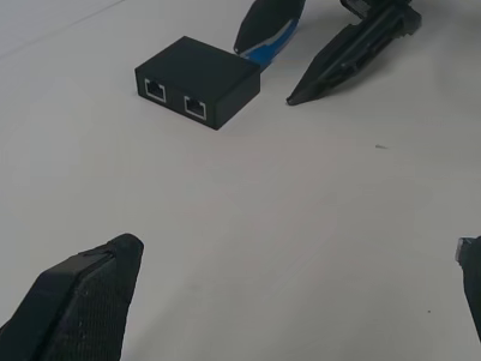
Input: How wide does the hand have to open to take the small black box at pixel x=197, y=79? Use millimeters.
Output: 57 millimeters
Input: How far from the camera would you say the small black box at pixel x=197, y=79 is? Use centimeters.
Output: 24.6 centimeters
